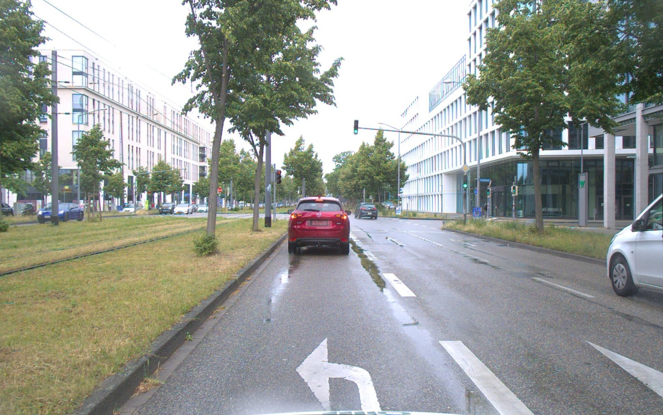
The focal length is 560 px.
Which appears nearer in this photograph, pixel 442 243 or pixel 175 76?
pixel 175 76

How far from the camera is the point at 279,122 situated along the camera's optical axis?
2659cm

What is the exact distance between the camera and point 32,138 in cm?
2470

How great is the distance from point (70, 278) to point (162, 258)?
3898 millimetres

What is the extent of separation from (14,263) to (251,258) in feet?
16.8

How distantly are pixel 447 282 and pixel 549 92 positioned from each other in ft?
49.3

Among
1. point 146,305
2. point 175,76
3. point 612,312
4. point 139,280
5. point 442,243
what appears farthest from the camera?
point 442,243

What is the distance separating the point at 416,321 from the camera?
7.20 metres

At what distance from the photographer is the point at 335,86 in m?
24.2

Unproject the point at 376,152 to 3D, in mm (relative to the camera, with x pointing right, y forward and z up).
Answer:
(5512, 77816, 6885)

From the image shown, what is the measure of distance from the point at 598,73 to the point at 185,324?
1438 centimetres

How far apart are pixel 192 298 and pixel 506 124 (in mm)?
20994

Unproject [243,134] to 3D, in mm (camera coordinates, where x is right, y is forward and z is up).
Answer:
(-4011, 24037, 2879)

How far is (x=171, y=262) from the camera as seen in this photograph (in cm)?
1255

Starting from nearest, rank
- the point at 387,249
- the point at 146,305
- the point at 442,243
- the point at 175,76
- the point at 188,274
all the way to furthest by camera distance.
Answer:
the point at 146,305, the point at 188,274, the point at 175,76, the point at 387,249, the point at 442,243

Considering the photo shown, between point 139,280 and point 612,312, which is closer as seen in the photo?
point 612,312

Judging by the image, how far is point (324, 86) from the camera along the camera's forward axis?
24023mm

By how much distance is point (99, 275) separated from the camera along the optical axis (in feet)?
34.3

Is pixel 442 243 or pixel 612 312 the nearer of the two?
pixel 612 312

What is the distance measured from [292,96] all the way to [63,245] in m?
10.1

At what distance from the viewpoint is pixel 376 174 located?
78.3m

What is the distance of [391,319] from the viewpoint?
291 inches

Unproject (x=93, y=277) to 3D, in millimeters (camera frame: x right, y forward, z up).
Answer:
(-4428, 10154, -1279)
